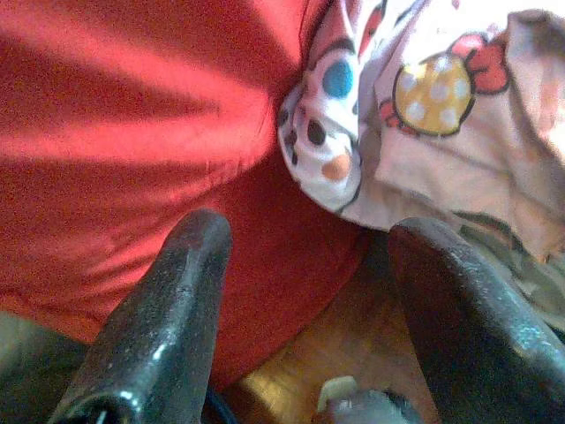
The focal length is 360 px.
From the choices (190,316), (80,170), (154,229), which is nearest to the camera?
(190,316)

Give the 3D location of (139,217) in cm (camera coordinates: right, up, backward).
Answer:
(-8.1, -0.3, -20.3)

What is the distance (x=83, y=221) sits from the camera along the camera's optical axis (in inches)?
6.72

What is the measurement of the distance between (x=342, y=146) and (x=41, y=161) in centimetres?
21.0

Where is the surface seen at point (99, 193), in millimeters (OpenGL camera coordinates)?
(-84, 9, -164)

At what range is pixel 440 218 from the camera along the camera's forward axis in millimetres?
311

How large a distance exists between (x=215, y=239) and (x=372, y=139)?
0.237m

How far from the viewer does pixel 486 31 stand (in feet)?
0.857

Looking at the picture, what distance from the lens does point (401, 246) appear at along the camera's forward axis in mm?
96

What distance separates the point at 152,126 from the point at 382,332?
581 millimetres

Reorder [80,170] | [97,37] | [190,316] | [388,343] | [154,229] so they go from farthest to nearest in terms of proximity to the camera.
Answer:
[388,343] → [154,229] → [80,170] → [97,37] → [190,316]

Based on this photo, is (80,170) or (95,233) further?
(95,233)

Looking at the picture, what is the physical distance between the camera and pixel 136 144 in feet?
0.527

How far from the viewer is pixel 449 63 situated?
10.55 inches

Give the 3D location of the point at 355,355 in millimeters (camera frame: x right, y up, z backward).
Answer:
(129, -249, -615)

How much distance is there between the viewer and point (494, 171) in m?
0.270

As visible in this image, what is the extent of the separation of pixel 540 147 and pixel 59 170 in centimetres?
29.5

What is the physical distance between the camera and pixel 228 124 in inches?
8.62

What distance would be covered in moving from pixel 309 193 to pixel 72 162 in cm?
19.5

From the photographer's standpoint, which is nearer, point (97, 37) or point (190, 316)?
point (190, 316)

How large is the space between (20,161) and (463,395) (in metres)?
0.145

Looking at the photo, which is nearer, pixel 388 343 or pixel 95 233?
pixel 95 233

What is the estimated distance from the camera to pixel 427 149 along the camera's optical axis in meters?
0.279
